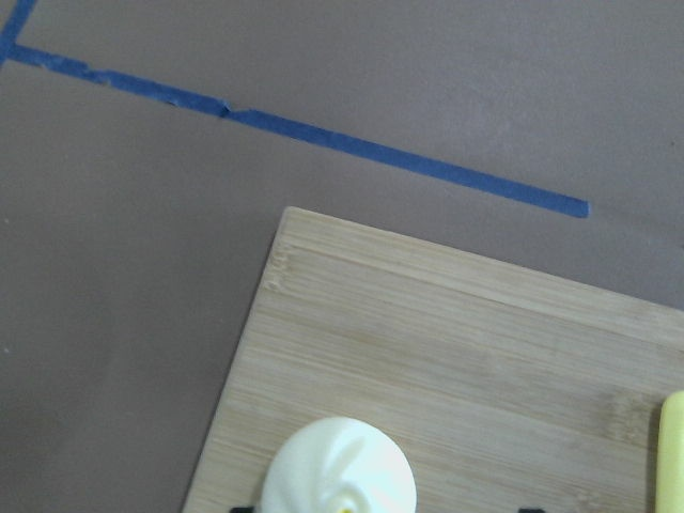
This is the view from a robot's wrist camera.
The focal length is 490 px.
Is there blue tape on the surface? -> Yes, strips of blue tape are stuck to it.
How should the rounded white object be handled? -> Grip its sides gently
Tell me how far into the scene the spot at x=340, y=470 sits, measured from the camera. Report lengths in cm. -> 18.1 centimeters
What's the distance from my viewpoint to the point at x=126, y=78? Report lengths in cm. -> 26.4 centimeters
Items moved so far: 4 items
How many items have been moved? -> 4 items
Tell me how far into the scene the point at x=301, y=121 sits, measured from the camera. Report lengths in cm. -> 26.2 centimeters
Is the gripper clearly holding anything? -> Not that can be seen
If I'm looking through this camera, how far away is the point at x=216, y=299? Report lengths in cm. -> 23.8 centimeters
